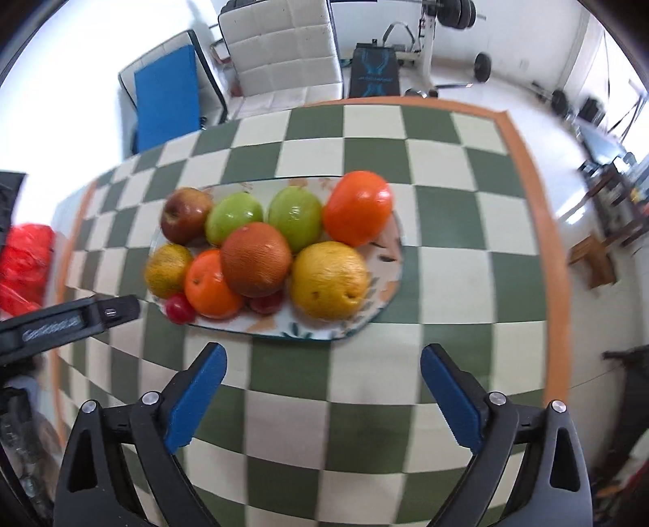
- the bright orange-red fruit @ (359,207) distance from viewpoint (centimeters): 18
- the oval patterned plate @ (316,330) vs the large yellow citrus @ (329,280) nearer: large yellow citrus
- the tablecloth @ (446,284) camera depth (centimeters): 22
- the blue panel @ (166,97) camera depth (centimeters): 61
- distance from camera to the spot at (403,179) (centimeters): 25
